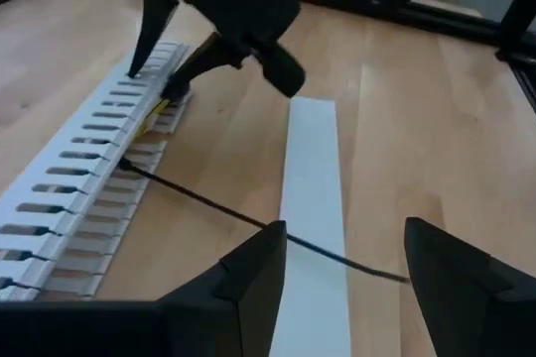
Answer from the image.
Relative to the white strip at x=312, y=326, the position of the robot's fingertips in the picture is higher.
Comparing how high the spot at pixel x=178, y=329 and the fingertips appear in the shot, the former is lower.
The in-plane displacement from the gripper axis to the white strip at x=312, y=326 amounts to 1.1 cm left and 10.3 cm down.
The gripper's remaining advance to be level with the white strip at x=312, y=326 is 6.6 cm.
